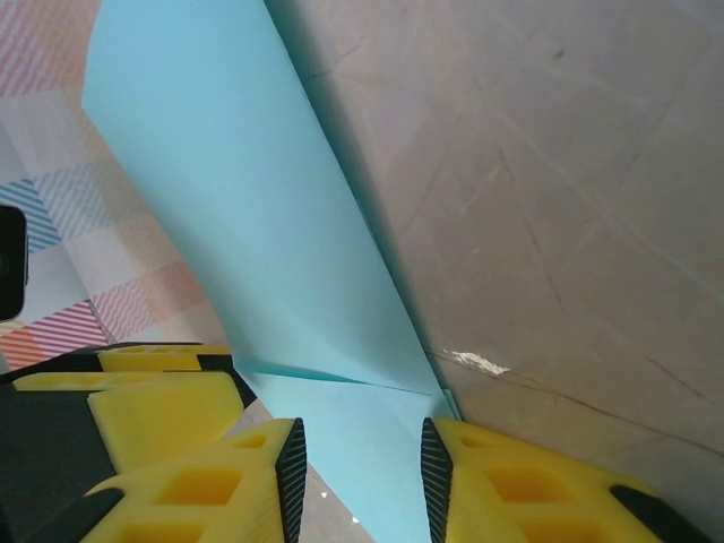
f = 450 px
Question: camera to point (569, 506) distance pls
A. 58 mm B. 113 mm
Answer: A. 58 mm

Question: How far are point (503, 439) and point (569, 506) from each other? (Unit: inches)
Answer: 0.8 in.

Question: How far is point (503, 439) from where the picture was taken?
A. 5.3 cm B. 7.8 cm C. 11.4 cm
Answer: B. 7.8 cm

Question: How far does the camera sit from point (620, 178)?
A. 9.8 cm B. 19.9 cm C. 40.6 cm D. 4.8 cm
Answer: D. 4.8 cm

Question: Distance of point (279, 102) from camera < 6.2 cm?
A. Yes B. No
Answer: B. No

